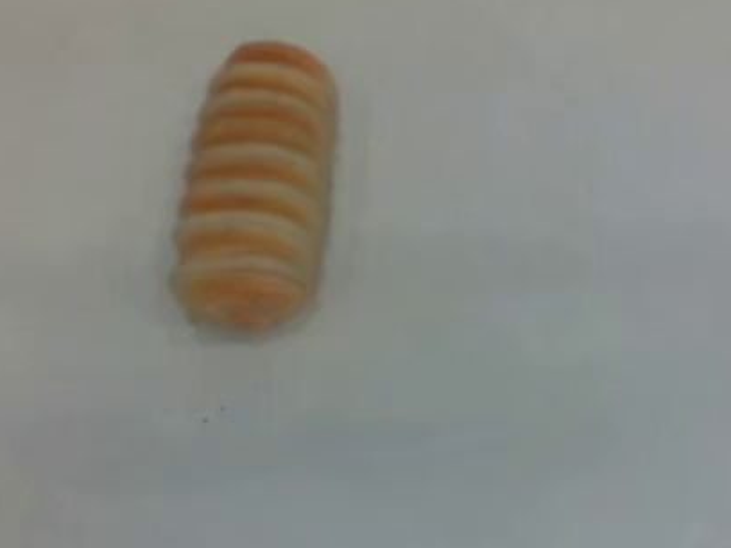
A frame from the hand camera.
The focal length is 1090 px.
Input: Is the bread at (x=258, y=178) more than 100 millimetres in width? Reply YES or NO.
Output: NO.
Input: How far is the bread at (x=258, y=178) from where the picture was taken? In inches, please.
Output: 18.5 inches.
